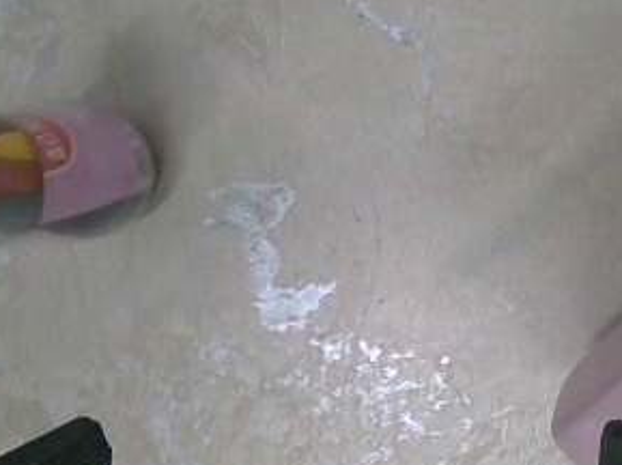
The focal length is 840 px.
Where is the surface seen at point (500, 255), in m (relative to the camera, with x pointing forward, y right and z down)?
(0.286, 0.066, 0.008)

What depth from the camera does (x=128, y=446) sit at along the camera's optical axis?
0.347m

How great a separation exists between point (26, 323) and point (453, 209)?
185 millimetres

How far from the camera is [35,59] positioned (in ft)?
1.112

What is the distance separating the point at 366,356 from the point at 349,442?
0.115 ft

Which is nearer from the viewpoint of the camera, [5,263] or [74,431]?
[74,431]

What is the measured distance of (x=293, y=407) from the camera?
320 millimetres

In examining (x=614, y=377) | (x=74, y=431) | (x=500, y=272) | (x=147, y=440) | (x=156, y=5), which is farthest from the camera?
(x=147, y=440)

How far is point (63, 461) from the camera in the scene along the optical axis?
0.425ft

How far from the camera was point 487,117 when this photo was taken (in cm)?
28.2

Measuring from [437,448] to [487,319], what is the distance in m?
0.053

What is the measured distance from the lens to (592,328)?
27.7 cm

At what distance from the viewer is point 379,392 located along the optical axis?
1.007 ft

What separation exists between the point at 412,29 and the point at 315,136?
1.98 inches

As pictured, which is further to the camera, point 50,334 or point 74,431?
point 50,334

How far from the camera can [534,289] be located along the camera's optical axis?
0.283 metres

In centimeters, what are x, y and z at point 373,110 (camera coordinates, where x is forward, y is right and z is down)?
(29.5, 2.2, -4.2)

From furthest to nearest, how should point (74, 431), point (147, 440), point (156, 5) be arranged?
point (147, 440)
point (156, 5)
point (74, 431)

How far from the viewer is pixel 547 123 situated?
27.5cm

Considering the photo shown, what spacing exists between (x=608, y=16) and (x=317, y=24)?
0.098 m

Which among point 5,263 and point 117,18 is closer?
point 117,18

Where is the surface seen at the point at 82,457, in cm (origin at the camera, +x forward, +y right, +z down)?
(13.7, -3.7, 3.7)
